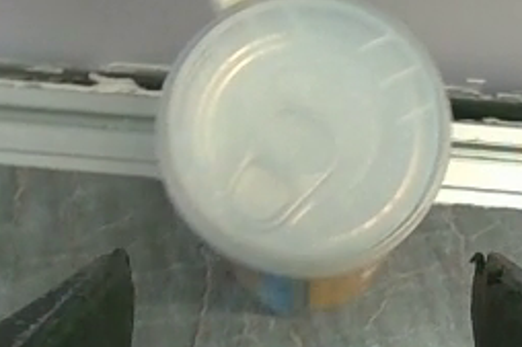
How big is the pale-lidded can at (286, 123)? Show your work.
Actual size ≈ 6.5 cm
Opposite edges: (184, 53), (422, 217)
Size in pixels = √((422 - 184)² + (217 - 53)²) = 289 px
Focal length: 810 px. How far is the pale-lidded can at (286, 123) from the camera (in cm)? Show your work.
Distance = focal length × actual size / size in pixels = 810 × 6.5 / 289 = 18.2 cm
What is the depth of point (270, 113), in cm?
17.8
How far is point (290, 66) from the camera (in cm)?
18.1
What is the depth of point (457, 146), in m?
0.381
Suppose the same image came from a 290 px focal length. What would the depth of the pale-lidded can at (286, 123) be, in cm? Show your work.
Distance = focal length × actual size / size in pixels = 290 × 6.5 / 289 = 6.5 cm
